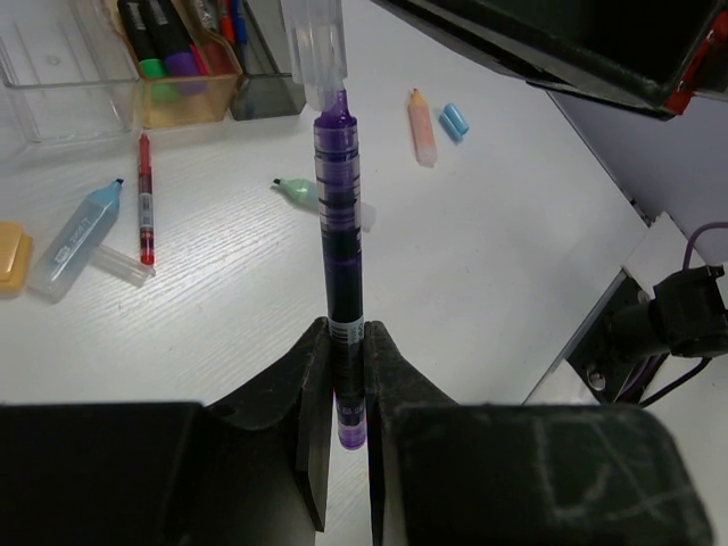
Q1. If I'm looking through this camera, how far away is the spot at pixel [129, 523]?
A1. 1.2 in

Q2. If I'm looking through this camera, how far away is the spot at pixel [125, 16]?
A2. 15.3 in

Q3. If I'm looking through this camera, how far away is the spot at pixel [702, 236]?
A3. 27.4 in

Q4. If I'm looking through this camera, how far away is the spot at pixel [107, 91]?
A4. 12.7 in

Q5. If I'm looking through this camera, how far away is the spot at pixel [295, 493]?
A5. 2.8 in

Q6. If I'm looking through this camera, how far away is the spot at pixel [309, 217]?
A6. 16.5 in

